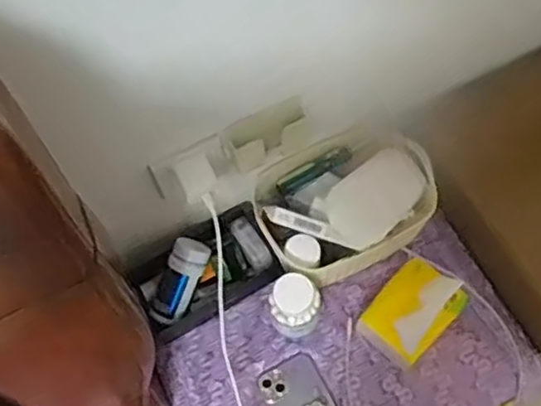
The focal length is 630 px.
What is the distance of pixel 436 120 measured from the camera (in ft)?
3.50

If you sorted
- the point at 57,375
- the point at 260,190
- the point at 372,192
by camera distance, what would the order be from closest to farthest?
the point at 57,375 → the point at 372,192 → the point at 260,190

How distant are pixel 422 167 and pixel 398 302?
18.6 centimetres

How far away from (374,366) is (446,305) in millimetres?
128

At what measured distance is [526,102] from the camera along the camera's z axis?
3.391ft

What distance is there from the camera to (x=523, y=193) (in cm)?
105.6

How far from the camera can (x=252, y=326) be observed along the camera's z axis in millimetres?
869

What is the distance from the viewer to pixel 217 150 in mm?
769

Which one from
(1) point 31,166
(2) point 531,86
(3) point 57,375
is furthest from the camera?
(2) point 531,86

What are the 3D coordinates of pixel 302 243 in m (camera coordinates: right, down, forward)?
(0.042, 0.052, 0.814)

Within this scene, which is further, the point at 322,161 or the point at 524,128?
the point at 524,128

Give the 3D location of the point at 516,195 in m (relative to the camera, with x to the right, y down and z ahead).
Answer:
(0.419, -0.013, 1.059)

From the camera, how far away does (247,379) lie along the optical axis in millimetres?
829

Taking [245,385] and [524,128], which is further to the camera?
[524,128]

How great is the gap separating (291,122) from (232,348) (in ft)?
1.03

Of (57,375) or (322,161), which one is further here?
(322,161)

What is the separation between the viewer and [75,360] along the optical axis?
0.72 meters

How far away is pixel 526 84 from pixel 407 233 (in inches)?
15.85

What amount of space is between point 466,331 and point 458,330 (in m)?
0.01

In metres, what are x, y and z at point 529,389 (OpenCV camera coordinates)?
(0.348, 0.250, 0.833)

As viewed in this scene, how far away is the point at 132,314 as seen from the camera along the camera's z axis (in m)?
0.56

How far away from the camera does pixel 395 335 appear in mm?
759
